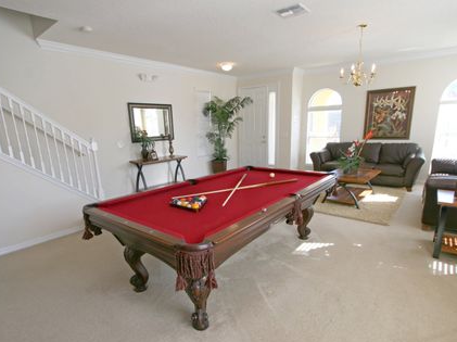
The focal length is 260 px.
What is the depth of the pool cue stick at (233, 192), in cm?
258.2
